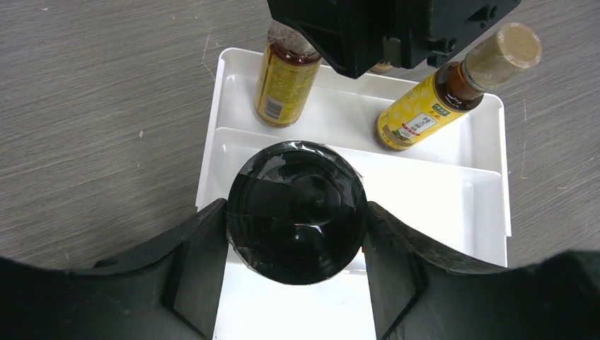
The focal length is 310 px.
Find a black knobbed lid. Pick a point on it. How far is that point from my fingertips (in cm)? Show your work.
Where the fingertips would meet: at (294, 208), depth ≈ 14.9 cm
Black knobbed lid: at (296, 205), depth ≈ 12.6 cm
Forward = object depth − fingertip depth = 12.6 − 14.9 = -2.3 cm
Right of the fingertips ≈ 0.1 cm
Down from the fingertips ≈ -0.4 cm
Total distance = √(forward² + right² + down²) = √((-2.3)² + 0.1² + (-0.4)²) = 2.3 cm
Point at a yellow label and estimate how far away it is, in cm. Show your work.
Position in the image: (417, 115)
Opposite edges: (401, 97), (429, 135)
Span in the image = √((429 − 401)² + (135 − 97)²) = 47 px
Physical span ≈ 3.9 cm
Depth = focal length × physical span ÷ span in the image = 310 × 3.9 ÷ 47 = 25.7 cm
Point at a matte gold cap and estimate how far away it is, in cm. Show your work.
Position in the image: (506, 53)
Opposite edges: (488, 38), (515, 74)
Span in the image = √((515 − 488)² + (74 − 38)²) = 45 px
Physical span ≈ 2.5 cm
Depth = focal length × physical span ÷ span in the image = 310 × 2.5 ÷ 45 = 17.2 cm
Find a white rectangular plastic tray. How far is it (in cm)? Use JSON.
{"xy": [438, 183], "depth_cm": 30.5}
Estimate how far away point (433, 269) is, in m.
0.067
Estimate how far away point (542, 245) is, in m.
0.317
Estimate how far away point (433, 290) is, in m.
0.067
